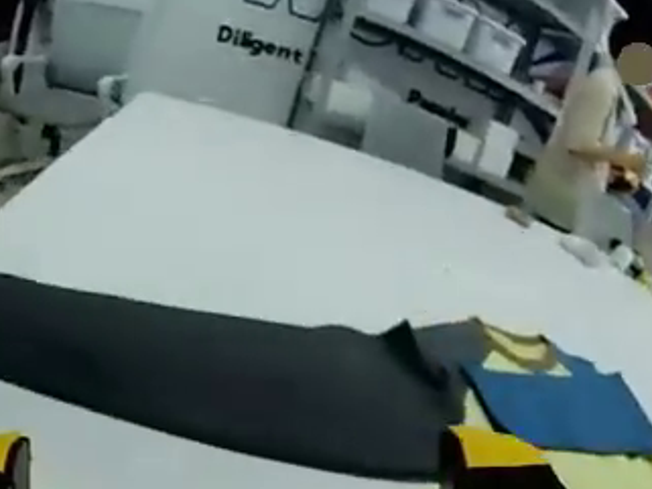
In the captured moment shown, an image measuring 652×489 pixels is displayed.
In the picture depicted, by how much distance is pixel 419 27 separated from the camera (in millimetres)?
1974

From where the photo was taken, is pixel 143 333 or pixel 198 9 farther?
pixel 198 9

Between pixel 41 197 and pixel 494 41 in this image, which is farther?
pixel 494 41

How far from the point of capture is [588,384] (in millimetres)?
410

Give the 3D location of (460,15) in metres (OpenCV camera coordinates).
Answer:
(0.739, -1.155, 1.925)

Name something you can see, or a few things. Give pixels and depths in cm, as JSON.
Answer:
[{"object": "dark grey flat sheet", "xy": [191, 370], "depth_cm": 23.6}, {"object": "garment", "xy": [577, 410], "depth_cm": 35.2}]

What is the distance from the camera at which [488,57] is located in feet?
6.75

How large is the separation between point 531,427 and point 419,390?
0.364 feet

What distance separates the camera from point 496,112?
9.515ft

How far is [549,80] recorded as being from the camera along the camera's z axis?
2535mm

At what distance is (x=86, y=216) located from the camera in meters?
0.34

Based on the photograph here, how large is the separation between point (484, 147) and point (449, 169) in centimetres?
39.6

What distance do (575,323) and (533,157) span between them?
8.666ft

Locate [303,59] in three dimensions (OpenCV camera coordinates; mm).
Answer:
(-102, -1119, 2457)

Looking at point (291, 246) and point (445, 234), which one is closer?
point (291, 246)

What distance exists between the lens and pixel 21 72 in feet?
5.44

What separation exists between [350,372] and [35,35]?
2333mm

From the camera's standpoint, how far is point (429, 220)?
2.423 feet
